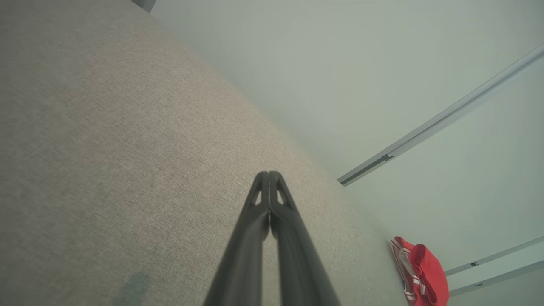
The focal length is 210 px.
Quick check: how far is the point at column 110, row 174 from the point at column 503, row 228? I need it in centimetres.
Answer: 165.5 centimetres
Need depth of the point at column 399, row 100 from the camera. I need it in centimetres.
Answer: 74.0 centimetres
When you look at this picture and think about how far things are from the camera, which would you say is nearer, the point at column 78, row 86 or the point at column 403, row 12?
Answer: The point at column 78, row 86
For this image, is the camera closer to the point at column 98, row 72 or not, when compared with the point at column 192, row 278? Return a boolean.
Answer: False
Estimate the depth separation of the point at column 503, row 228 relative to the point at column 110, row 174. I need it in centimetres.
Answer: 86.9 centimetres
